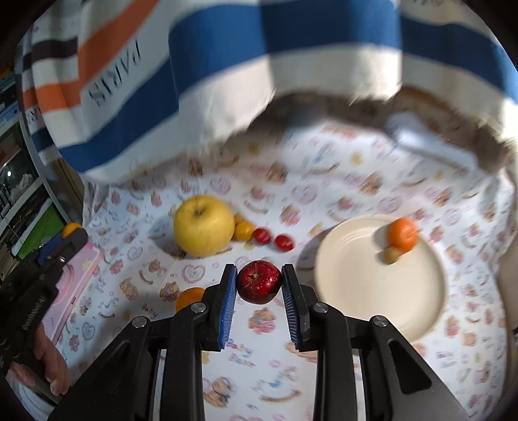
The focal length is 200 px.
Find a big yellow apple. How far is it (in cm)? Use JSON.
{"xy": [203, 225], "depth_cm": 23.8}
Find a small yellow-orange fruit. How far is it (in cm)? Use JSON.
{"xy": [244, 230], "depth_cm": 28.5}
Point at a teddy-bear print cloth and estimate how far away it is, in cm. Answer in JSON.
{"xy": [324, 168], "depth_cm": 24.0}
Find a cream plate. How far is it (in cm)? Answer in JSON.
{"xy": [355, 291], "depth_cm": 21.0}
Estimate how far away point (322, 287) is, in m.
0.20
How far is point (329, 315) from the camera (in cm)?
6.9
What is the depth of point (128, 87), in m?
0.17
